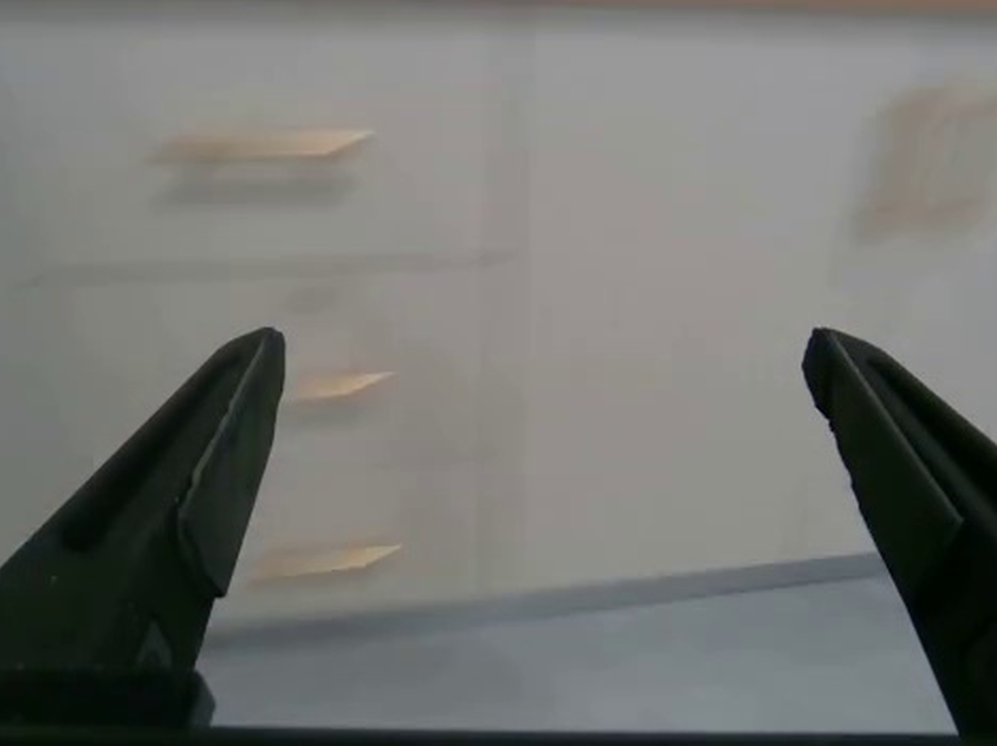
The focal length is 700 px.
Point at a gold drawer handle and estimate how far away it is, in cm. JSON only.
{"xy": [319, 143], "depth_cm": 54.7}
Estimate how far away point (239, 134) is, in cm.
53.6
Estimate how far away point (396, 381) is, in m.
0.669
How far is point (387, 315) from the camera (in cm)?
63.3
